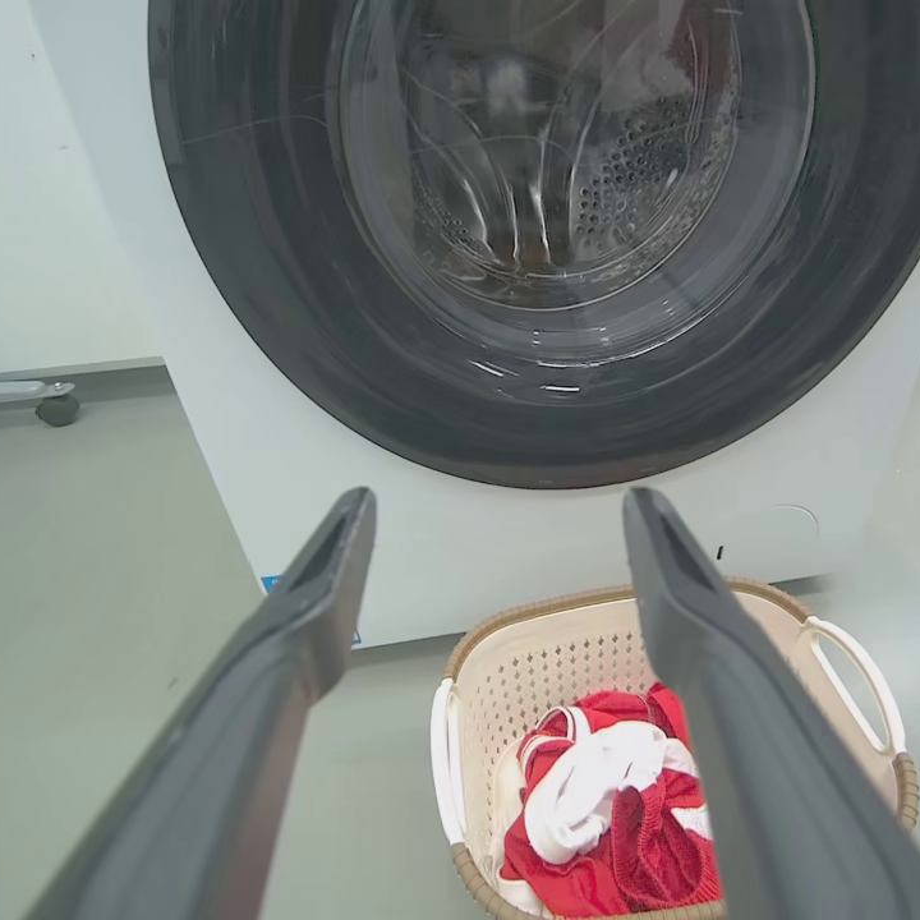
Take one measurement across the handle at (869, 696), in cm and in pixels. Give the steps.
True size ≈ 10.6 cm
Endpoints: (816, 615), (904, 750)
Size in the image = √((904 − 816)² + (750 − 615)²) = 161 px
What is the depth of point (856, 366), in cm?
51.9
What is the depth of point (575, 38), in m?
0.393
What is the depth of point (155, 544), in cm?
82.2
